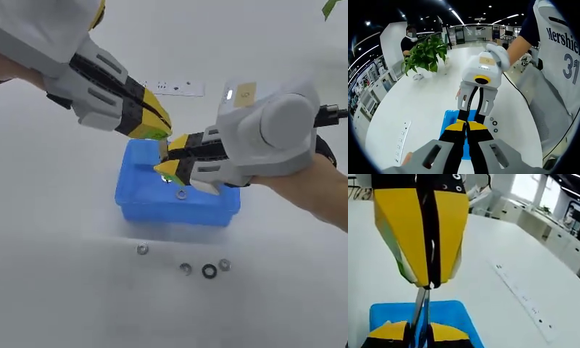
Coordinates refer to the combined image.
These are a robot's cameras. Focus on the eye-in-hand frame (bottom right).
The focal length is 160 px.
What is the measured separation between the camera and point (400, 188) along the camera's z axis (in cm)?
6.5

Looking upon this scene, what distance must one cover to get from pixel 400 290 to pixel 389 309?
0.095 meters

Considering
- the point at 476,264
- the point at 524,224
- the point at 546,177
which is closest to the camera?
the point at 476,264

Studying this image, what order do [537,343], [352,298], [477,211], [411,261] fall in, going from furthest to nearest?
[477,211] → [537,343] → [352,298] → [411,261]

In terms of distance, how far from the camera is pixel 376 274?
0.869ft

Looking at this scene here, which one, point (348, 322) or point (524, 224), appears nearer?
point (348, 322)

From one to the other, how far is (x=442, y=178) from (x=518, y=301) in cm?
34.0

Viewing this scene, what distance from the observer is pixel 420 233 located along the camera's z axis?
6.8cm

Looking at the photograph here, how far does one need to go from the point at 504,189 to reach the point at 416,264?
4599 mm

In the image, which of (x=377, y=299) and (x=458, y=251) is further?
(x=377, y=299)

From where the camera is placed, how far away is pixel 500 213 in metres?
3.708

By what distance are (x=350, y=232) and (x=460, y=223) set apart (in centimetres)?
39.9

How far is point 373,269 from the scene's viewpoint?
10.63 inches

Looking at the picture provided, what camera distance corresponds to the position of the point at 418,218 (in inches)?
2.68

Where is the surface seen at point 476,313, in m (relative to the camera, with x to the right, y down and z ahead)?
(0.027, 0.094, 0.281)

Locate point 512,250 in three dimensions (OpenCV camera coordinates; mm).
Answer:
(196, -37, 612)

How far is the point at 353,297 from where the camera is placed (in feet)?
0.660

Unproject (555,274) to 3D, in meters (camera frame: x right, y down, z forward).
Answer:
(0.395, 0.058, 0.592)

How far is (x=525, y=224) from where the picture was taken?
2.961 m

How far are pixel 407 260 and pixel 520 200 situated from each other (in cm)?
552.6

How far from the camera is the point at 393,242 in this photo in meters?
0.066

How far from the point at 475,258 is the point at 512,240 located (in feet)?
1.146
